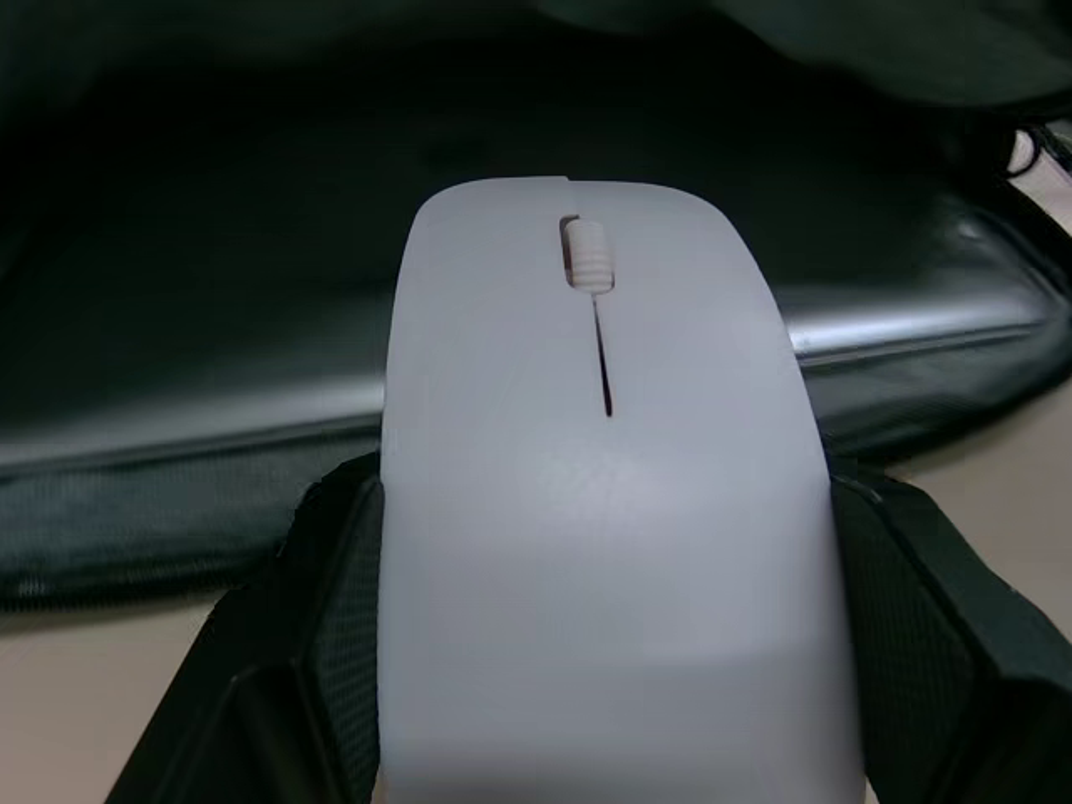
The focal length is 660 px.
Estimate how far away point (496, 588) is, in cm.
7.4
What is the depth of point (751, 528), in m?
0.08
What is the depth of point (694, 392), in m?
0.09
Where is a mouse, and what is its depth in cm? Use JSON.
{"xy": [612, 610], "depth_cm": 7.3}
